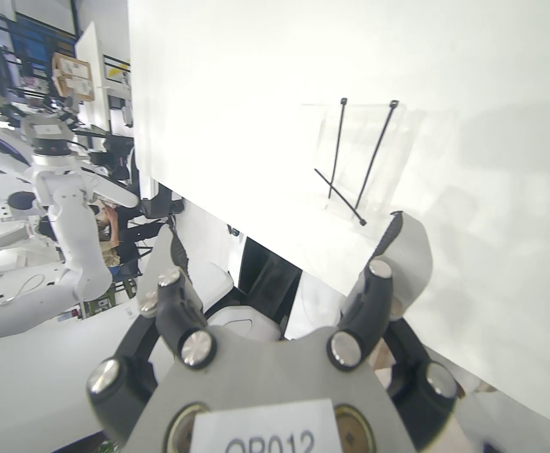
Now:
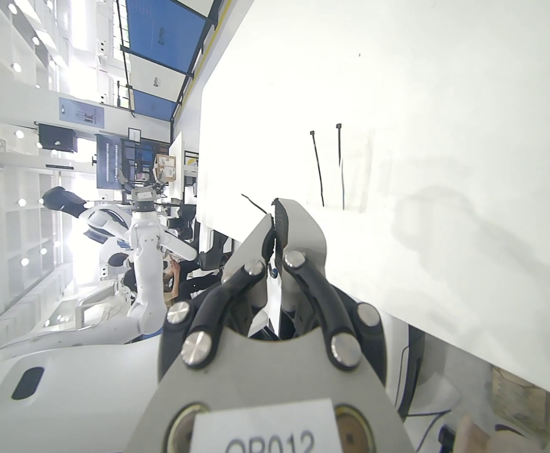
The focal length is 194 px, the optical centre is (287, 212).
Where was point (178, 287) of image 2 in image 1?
[118, 235]
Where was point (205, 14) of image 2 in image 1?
out of view
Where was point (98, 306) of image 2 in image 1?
[6, 250]
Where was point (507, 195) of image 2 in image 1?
out of view
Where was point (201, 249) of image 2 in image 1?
[143, 195]
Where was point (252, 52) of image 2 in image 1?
out of view
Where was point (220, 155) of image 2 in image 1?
[168, 83]
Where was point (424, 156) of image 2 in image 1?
[492, 169]
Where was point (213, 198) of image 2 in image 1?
[161, 144]
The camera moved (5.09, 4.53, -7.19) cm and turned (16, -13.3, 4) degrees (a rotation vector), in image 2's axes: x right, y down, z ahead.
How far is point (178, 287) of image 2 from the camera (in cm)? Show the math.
Match in image 1: (118, 235)
Lens distortion: small
Without the rotation = (118, 235) rotated by (-16, 13.3, -4) degrees = (179, 295)
Parallax in y = 295 - 287 = 8 px, too small to triangulate
Depth by eye ≈ 182.6 cm
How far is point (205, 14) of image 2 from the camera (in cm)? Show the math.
Match in image 1: out of view, so can't triangulate
Depth by eye ≈ 259.1 cm
